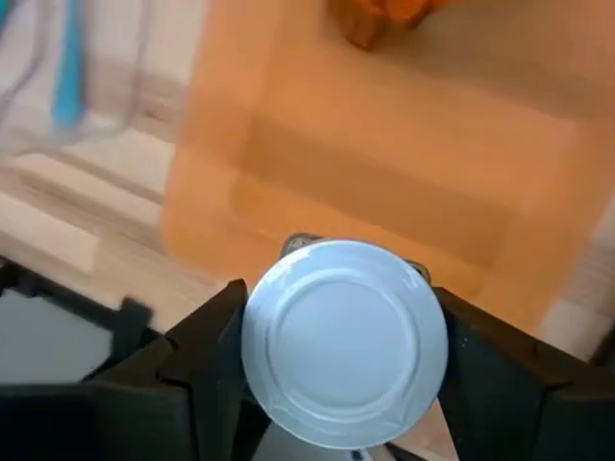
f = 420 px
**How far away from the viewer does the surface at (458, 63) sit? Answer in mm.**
223

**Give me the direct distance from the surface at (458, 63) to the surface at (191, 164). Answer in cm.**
17.2

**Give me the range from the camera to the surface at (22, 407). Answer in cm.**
3.5

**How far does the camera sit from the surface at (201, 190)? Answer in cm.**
27.9

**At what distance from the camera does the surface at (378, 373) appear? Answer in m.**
0.090

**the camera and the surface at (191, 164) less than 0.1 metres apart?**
no

